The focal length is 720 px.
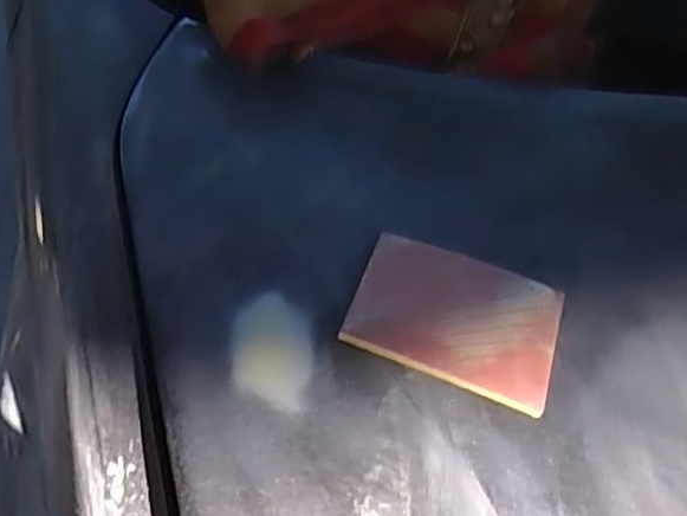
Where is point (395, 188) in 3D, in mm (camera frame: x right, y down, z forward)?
(30, -40, 413)

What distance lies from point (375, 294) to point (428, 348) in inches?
1.57

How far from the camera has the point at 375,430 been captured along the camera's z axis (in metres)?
0.327

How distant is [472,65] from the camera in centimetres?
51.4

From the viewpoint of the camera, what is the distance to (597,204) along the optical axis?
1.409 ft

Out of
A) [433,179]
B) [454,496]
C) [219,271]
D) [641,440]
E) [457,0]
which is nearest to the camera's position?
[454,496]

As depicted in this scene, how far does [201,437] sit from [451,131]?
0.780 feet

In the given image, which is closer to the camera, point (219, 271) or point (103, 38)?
point (219, 271)

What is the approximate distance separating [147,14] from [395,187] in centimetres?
24.9

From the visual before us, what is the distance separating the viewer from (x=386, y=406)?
333 mm

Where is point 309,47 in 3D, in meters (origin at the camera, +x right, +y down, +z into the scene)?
(-0.023, -0.142, 0.485)

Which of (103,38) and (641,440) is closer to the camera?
(641,440)

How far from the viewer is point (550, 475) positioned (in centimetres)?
32.6

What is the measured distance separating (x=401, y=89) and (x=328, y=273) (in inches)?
6.53

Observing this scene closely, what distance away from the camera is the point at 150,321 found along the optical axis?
0.369 meters

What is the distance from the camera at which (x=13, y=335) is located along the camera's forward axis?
593mm

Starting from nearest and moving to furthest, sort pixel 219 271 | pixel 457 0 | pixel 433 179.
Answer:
pixel 219 271
pixel 433 179
pixel 457 0

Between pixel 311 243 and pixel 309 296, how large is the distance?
0.034m

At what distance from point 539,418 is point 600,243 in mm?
122

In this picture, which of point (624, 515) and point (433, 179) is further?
point (433, 179)

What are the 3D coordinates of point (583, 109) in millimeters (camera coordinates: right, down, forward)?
(156, -97, 474)

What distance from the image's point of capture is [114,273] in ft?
1.351

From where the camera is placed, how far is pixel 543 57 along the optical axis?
506mm
